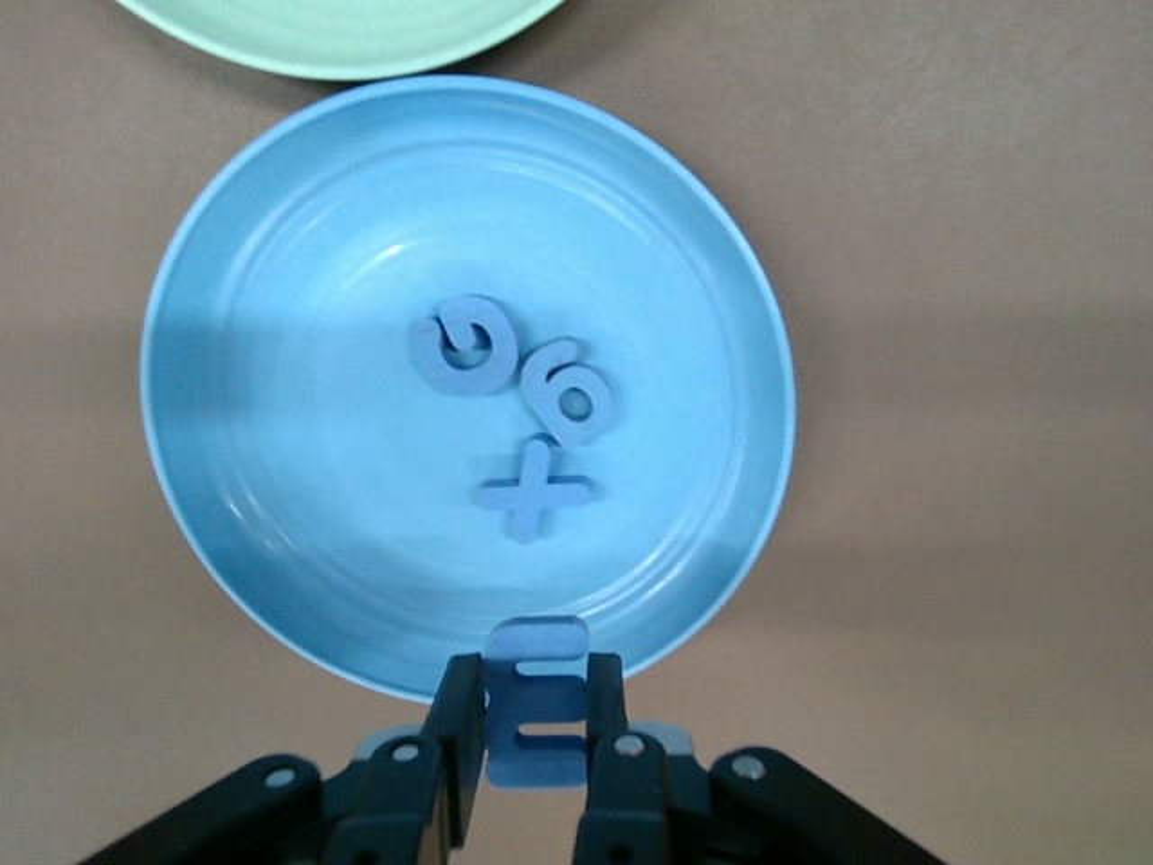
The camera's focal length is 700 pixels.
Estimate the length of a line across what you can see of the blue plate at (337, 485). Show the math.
Physical size ≈ 19.5 cm
Edges: (147, 424), (786, 340)
Size in the image = √((786 - 147)² + (424 - 340)²) = 644 px
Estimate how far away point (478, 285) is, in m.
0.220
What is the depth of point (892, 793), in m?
0.282
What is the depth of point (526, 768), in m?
0.142
